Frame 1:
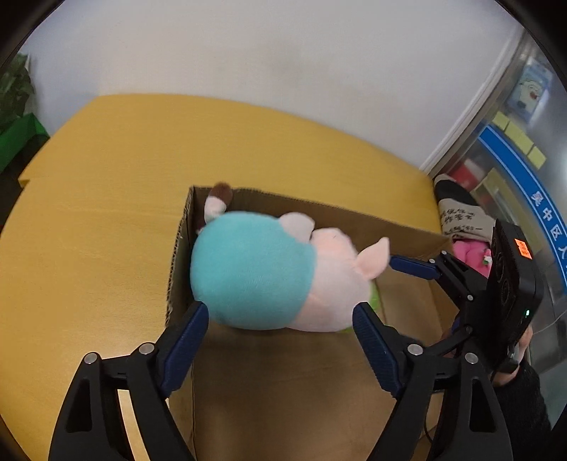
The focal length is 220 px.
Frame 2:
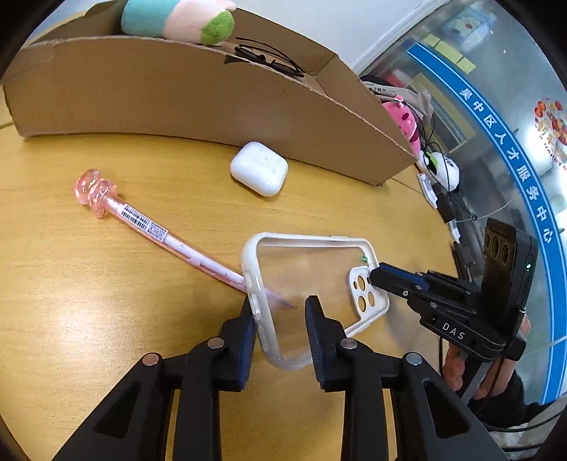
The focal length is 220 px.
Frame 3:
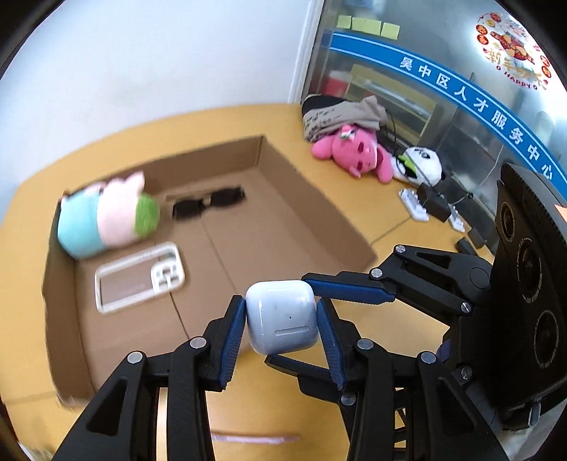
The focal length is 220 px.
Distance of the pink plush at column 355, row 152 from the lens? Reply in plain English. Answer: By my estimate, the pink plush at column 355, row 152 is 49.9 cm from the camera.
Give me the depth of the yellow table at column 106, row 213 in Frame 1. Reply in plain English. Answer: The scene depth at the yellow table at column 106, row 213 in Frame 1 is 21.3 cm.
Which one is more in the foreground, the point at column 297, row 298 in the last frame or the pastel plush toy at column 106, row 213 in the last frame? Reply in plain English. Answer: Looking at the point at column 297, row 298 in the last frame and the pastel plush toy at column 106, row 213 in the last frame, what sits nearer the lens is the point at column 297, row 298 in the last frame.
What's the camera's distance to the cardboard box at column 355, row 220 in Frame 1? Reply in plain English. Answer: The cardboard box at column 355, row 220 in Frame 1 is at a depth of 25.0 cm.
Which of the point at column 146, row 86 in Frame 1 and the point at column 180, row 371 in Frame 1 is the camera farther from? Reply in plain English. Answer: Between the point at column 146, row 86 in Frame 1 and the point at column 180, row 371 in Frame 1, the greater distance from the camera belongs to the point at column 146, row 86 in Frame 1.
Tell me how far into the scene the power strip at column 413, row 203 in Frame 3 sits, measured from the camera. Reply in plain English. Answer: The power strip at column 413, row 203 in Frame 3 has a depth from the camera of 51.6 cm.
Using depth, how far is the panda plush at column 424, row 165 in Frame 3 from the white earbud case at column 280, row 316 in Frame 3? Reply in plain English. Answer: Taking depth into account, the panda plush at column 424, row 165 in Frame 3 and the white earbud case at column 280, row 316 in Frame 3 are 67.1 cm apart.
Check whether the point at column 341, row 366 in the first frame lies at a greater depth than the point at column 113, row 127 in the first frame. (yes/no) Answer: No.
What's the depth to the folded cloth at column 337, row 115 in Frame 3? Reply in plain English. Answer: The folded cloth at column 337, row 115 in Frame 3 is at a depth of 57.0 cm.
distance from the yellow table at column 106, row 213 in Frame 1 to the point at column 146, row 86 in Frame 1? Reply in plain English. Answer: From the yellow table at column 106, row 213 in Frame 1 to the point at column 146, row 86 in Frame 1 it is 47.8 cm.
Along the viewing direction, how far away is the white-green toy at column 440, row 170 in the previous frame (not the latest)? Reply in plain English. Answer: Looking through the camera, the white-green toy at column 440, row 170 in the previous frame (not the latest) is about 53.9 cm away.
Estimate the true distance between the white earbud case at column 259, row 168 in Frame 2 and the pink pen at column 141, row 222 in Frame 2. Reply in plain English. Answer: The distance from the white earbud case at column 259, row 168 in Frame 2 to the pink pen at column 141, row 222 in Frame 2 is 9.1 cm.
